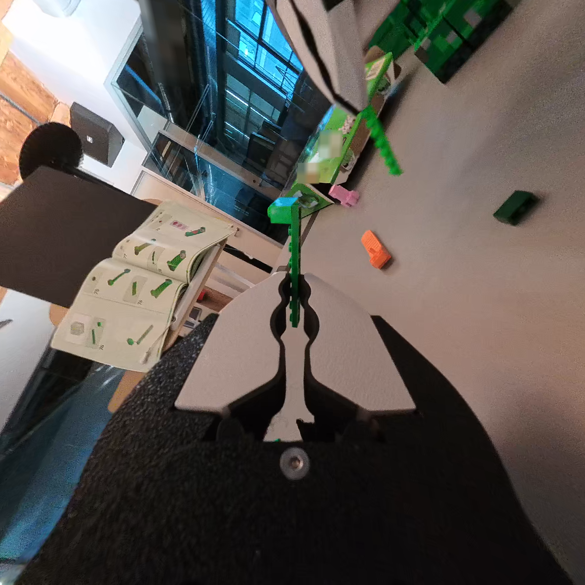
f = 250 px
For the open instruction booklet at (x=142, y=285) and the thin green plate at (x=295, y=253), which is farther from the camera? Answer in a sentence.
Looking at the open instruction booklet at (x=142, y=285) and the thin green plate at (x=295, y=253), the one further back is the open instruction booklet.
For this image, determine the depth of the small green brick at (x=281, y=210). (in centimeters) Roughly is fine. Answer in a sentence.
The small green brick at (x=281, y=210) sits 11 cm from the camera.
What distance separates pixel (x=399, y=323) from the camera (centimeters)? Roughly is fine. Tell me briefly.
The distance between the lens and pixel (x=399, y=323) is 18 cm.
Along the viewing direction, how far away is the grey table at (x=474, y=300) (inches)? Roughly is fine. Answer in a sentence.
The range from the camera to the grey table at (x=474, y=300) is 5 in.
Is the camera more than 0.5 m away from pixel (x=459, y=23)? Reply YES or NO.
NO
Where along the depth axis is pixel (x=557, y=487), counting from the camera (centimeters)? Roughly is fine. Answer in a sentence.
Seen from the camera, pixel (x=557, y=487) lies at a depth of 8 cm.
